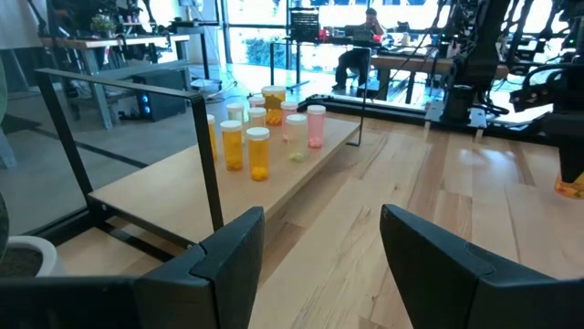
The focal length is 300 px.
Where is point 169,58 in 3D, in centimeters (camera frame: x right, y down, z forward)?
(-151.4, -130.9, 355.1)

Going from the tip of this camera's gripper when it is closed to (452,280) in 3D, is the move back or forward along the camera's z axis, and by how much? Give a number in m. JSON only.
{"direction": "back", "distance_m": 0.044}

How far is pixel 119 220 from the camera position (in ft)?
1.179

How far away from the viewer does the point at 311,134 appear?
1.500 feet

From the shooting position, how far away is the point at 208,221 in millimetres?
292

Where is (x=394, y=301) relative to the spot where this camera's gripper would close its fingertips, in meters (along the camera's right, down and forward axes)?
(0.080, 0.101, 0.154)

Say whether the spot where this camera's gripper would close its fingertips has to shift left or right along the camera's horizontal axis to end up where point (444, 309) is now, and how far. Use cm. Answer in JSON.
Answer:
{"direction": "right", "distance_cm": 2.5}

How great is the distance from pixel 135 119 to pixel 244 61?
161.3 centimetres

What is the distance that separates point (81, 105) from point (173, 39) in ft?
4.482

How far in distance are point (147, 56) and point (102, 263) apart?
149.12 inches

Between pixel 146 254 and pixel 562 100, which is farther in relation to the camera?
pixel 562 100

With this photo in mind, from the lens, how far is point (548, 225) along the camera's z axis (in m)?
0.362

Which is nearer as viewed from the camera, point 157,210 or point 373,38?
point 157,210

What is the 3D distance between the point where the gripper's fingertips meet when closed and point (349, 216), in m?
0.280

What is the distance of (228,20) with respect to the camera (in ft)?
12.844

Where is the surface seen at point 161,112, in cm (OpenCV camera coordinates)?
(-156.0, -63.7, 344.2)

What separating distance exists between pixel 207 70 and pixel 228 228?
14.023ft

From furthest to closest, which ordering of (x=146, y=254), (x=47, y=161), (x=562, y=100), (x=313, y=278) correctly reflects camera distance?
1. (x=47, y=161)
2. (x=562, y=100)
3. (x=146, y=254)
4. (x=313, y=278)

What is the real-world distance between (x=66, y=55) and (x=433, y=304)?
4.138m

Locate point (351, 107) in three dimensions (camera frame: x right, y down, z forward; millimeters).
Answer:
(151, -158, 779)

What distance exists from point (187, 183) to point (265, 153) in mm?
102

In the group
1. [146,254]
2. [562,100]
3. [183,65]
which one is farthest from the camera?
[183,65]

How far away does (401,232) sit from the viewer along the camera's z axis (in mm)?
88

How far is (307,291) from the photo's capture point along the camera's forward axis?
0.897 feet

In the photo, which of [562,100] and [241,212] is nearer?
[241,212]

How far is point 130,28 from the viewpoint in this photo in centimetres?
330.4

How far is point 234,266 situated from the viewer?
71 mm
